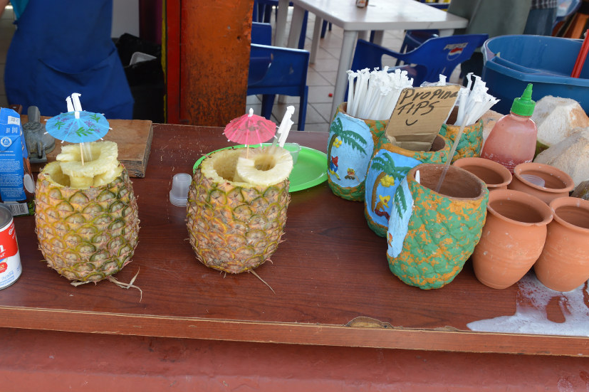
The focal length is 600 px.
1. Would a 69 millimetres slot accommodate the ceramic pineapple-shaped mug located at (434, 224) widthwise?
no
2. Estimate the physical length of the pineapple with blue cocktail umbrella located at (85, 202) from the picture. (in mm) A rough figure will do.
217 millimetres
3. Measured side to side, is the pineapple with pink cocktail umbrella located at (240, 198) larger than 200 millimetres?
no
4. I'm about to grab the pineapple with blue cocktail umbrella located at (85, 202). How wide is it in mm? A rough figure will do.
114 millimetres
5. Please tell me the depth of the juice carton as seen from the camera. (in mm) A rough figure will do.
802 millimetres
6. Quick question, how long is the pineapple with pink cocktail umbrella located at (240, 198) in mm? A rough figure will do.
191 millimetres
